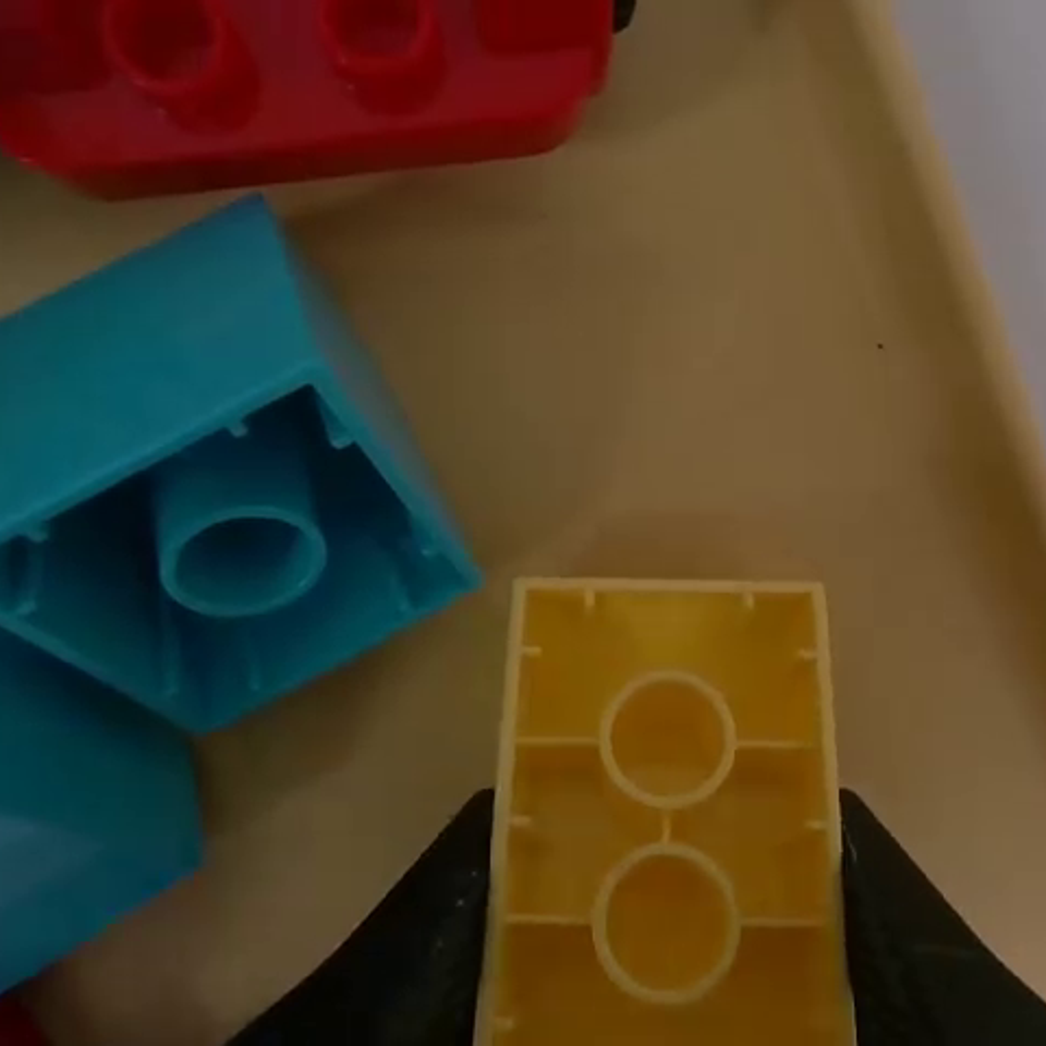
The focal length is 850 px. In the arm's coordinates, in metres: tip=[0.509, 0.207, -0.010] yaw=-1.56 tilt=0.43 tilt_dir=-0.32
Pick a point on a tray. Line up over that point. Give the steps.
Tray: pixel (1023, 460)
Going straight down, the gripper lands at: (652, 840)
Gap right in the picture ≈ 0.045 m
Gap up in the picture ≈ 0.042 m
Picture right, in the arm's axes = (cos(yaw), sin(yaw)) = (cos(-1.56), sin(-1.56)) = (0.011, -1.000)
Picture up, in the arm's axes = (-sin(yaw), cos(yaw)) = (1.000, 0.011)
Move = gap right * picture right + gap up * picture up = 0.045 * (0.011, -1.000) + 0.042 * (1.000, 0.011) = (0.042, -0.045) m
New position = tip + move = (0.509, 0.207) + (0.042, -0.045) = (0.551, 0.162) m
Distance to move = sqrt(0.042^2 + (-0.045)^2) = 0.062 m
Lined up before moving (within 0.02 m)? 0.062 >= 0.02, so no
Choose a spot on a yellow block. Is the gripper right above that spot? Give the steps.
Yellow block: pixel (665, 811)
Going straight down, the gripper lands at: (652, 840)
Gap right in the picture ≈ -0.001 m
Gap up in the picture ≈ 0.009 m
Picture right, in the arm's axes = (cos(yaw), sin(yaw)) = (cos(-1.56), sin(-1.56)) = (0.011, -1.000)
Picture up, in the arm's axes = (-sin(yaw), cos(yaw)) = (1.000, 0.011)
Move = gap right * picture right + gap up * picture up = -0.001 * (0.011, -1.000) + 0.009 * (1.000, 0.011) = (0.009, 0.001) m
New position = tip + move = (0.509, 0.207) + (0.009, 0.001) = (0.518, 0.208) m
Distance to move = sqrt(0.009^2 + 0.001^2) = 0.009 m
Lined up (within 0.02 m)? 0.009 < 0.02, so yes
